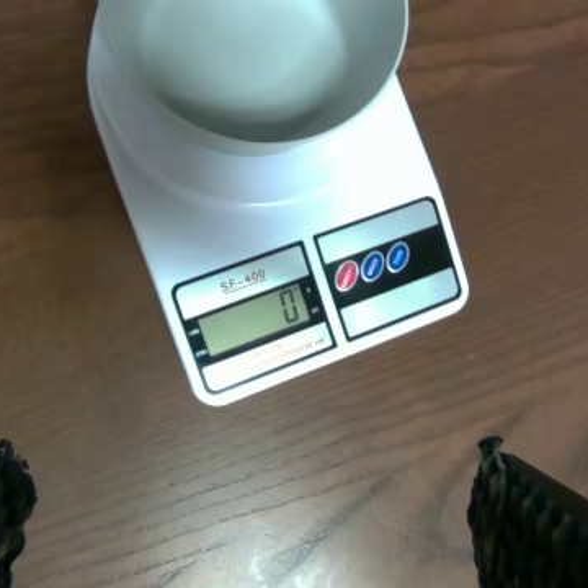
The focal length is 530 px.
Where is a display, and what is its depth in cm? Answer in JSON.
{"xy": [271, 312], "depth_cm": 25.7}
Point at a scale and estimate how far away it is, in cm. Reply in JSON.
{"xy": [296, 239], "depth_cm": 25.8}
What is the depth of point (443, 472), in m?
0.28
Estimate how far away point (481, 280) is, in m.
0.29
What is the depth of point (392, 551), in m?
0.27
